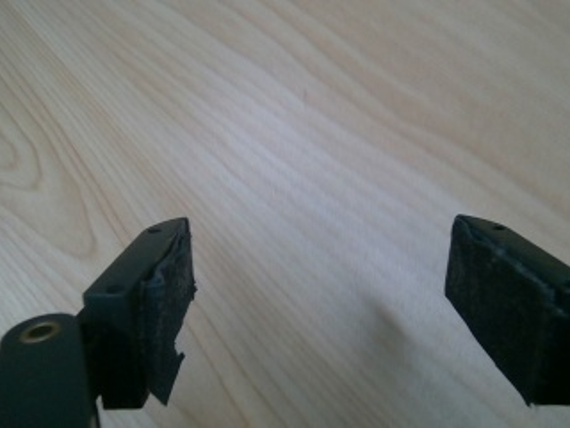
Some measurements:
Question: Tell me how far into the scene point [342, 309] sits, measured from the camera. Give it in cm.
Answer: 12.1 cm.

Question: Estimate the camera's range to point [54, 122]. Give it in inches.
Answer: 5.8 in.

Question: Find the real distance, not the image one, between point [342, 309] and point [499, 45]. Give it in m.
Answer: 0.144 m.

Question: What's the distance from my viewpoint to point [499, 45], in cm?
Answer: 17.5 cm.

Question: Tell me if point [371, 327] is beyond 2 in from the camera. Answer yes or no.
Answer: Yes.

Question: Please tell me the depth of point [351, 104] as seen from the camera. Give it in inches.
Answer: 6.2 in.

